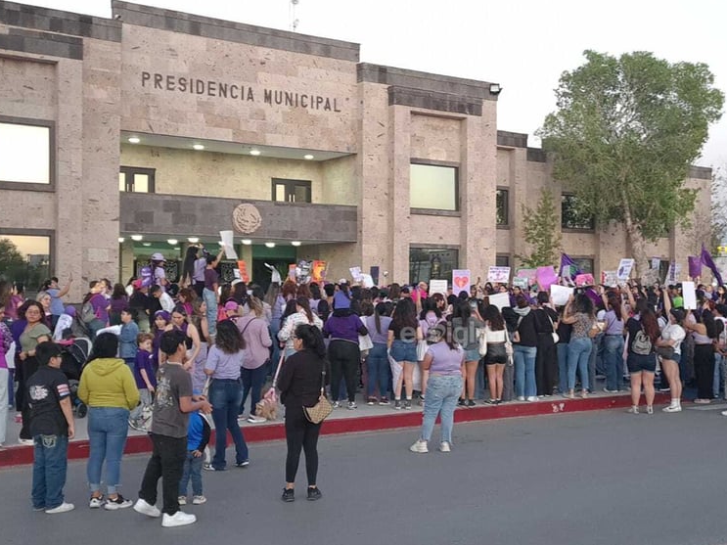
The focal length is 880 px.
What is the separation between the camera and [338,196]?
30.6 metres

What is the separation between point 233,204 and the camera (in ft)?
90.6

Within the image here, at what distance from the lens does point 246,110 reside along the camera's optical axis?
2750cm

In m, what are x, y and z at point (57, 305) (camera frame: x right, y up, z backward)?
(-4.85, -0.53, -14.15)

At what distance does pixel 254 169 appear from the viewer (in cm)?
3027

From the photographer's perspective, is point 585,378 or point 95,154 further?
point 95,154

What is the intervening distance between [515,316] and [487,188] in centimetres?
1723

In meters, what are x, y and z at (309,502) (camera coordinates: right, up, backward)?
(-0.52, -2.23, -8.58)

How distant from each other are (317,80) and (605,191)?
13.9 metres

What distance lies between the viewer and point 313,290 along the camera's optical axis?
15364mm

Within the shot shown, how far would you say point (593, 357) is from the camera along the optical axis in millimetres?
16479

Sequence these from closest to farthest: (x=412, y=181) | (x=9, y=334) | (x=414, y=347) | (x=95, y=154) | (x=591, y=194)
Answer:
1. (x=9, y=334)
2. (x=414, y=347)
3. (x=95, y=154)
4. (x=412, y=181)
5. (x=591, y=194)

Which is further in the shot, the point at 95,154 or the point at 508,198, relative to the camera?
the point at 508,198

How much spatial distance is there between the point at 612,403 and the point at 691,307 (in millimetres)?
2382

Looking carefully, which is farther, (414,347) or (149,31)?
(149,31)

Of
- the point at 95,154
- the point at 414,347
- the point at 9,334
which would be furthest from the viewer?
the point at 95,154

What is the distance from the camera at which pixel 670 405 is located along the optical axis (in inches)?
611

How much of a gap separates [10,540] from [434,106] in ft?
82.7

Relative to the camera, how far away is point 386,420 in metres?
13.6

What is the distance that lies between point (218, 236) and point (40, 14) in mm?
8080

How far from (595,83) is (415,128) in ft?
34.0

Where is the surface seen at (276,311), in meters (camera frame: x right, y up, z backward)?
(-1.53, -0.69, -15.60)

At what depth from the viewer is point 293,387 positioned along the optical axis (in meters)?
8.67
